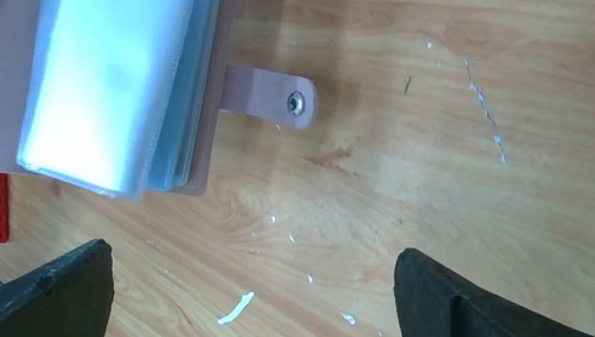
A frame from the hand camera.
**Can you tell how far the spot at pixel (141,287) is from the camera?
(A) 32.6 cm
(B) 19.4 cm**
A

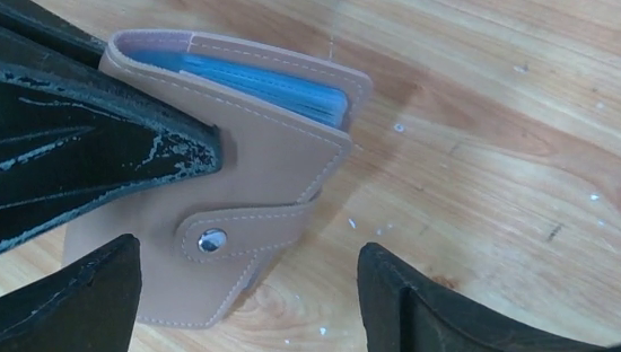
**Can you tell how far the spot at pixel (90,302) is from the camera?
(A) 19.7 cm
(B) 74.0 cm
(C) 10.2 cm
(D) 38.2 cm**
C

